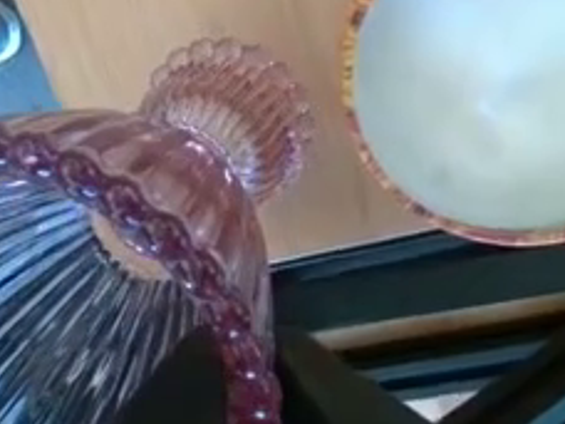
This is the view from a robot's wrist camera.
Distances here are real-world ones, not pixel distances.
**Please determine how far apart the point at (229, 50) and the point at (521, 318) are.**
About 180 mm

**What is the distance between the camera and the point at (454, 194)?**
About 145 mm

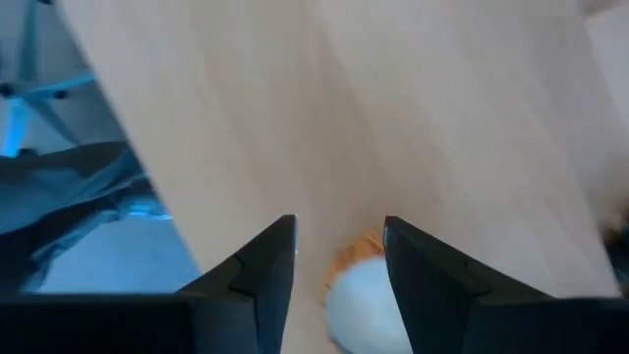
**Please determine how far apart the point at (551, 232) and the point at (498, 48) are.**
About 89 mm

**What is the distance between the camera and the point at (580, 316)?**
About 38 mm

